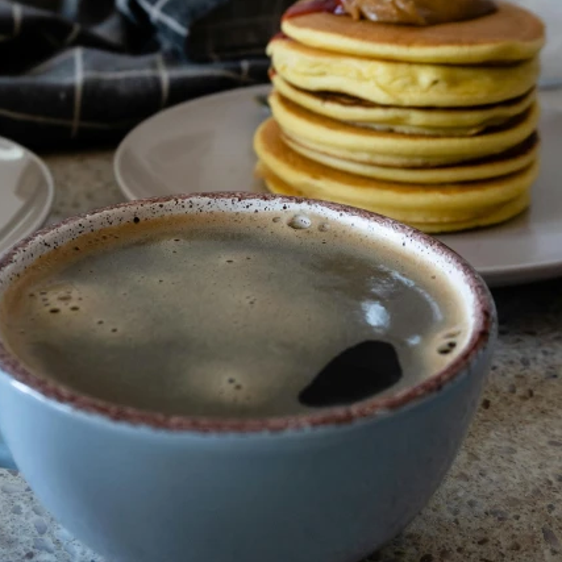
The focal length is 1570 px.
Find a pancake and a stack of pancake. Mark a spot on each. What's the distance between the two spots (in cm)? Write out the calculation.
Pancake: at (394, 192), depth ≈ 52.1 cm
Stack of pancake: at (404, 99), depth ≈ 51.6 cm
Difference in the image plane ≈ 3.1 cm
Depth difference = 52.1 - 51.6 = 0.5 cm
Total distance = √(difference in the image plane² + depth difference²) = √(3.1² + 0.5²) = 3.1 cm
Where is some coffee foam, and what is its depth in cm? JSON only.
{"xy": [224, 309], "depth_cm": 38.1}
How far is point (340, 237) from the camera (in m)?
0.403
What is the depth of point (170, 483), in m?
0.340
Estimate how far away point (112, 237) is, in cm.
40.5
